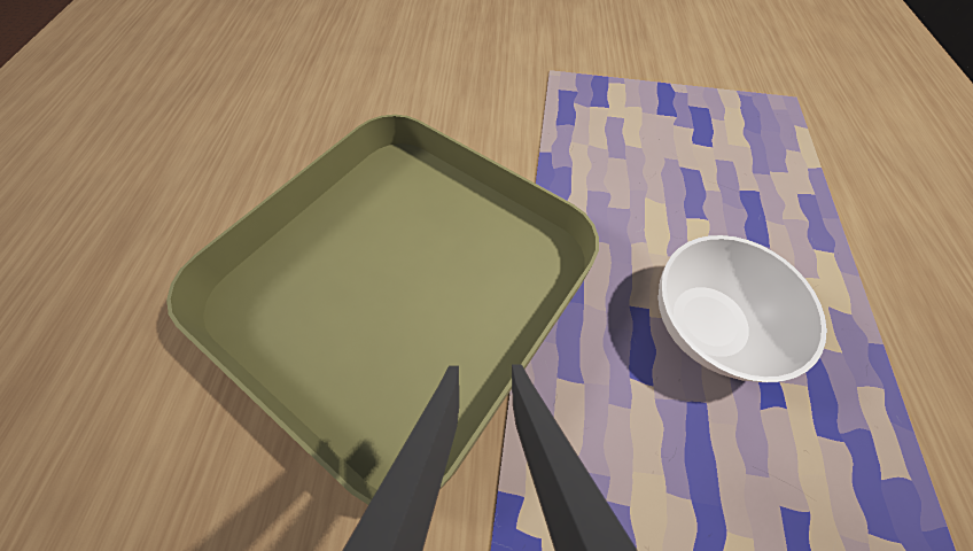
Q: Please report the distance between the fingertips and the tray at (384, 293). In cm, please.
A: 16.3 cm
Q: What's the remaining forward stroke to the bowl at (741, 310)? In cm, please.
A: 13.3 cm
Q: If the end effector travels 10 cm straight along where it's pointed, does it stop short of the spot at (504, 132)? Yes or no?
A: yes
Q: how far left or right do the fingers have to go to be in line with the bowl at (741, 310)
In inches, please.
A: right by 7.9 in
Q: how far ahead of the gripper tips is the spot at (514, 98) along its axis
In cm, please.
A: 28.8 cm
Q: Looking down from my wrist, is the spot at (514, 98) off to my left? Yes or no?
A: no
